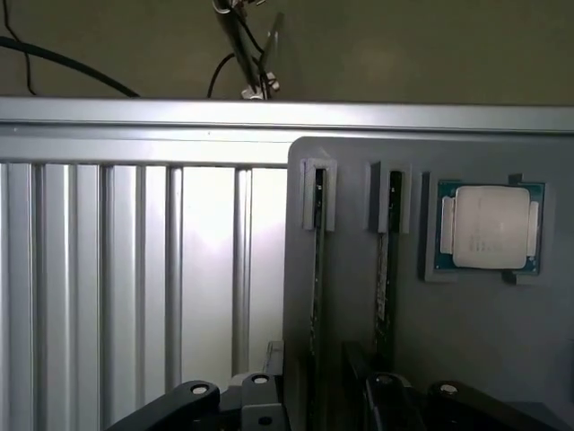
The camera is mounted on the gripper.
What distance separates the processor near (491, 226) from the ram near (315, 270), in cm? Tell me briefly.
Best guess: 9.2cm.

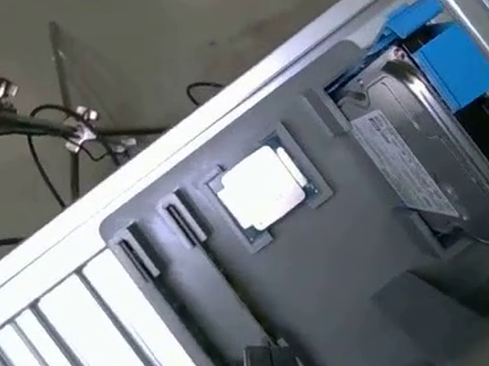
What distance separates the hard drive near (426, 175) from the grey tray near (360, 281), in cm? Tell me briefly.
Best guess: 11.6cm.

